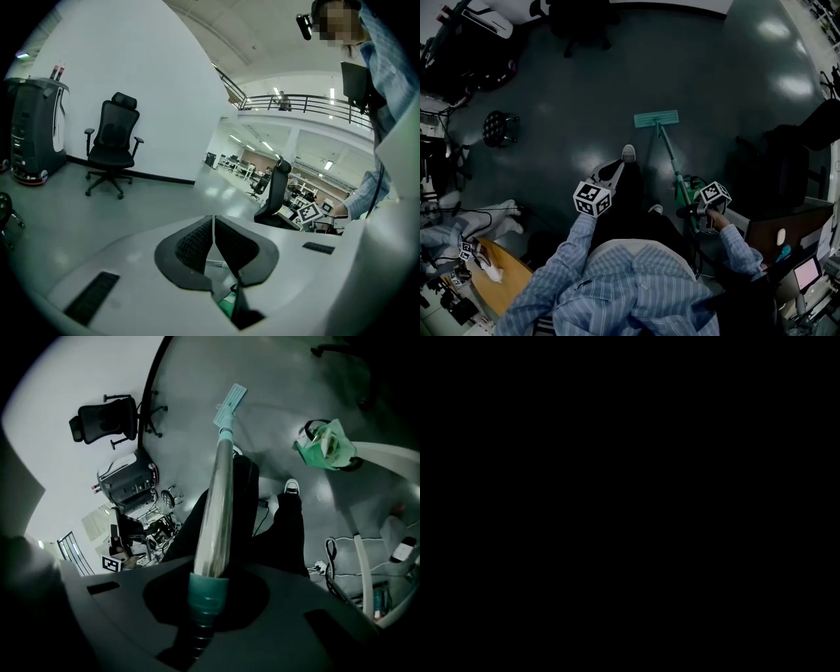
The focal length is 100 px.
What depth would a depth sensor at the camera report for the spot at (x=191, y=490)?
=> 1.373 meters.
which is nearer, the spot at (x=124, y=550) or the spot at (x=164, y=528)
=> The spot at (x=124, y=550).
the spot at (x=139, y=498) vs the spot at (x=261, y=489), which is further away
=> The spot at (x=139, y=498).
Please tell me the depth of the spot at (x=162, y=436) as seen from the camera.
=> 1.150 meters.
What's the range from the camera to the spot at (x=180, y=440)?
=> 1.001 meters.
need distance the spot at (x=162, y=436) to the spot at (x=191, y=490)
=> 0.887 meters.
